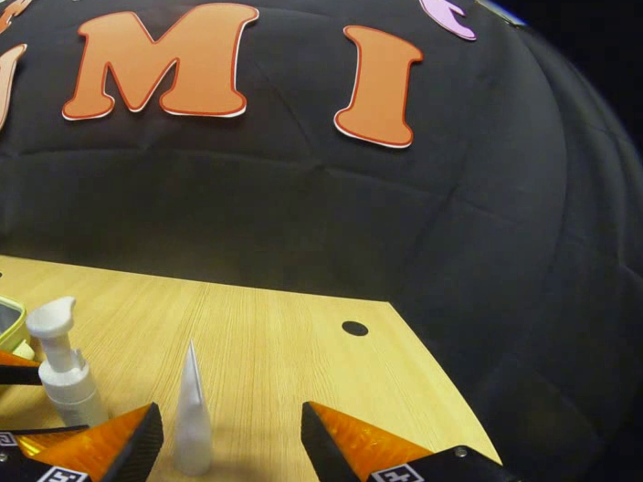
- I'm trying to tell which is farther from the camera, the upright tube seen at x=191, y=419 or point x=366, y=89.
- Point x=366, y=89.
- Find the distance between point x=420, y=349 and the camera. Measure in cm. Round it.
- About 49 centimeters.
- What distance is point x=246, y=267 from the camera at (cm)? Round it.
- About 56 centimeters.
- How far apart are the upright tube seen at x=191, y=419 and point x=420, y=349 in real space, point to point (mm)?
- About 444 millimeters.
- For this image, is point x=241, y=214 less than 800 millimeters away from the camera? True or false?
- True.
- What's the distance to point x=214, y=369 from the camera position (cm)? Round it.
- About 32 centimeters.
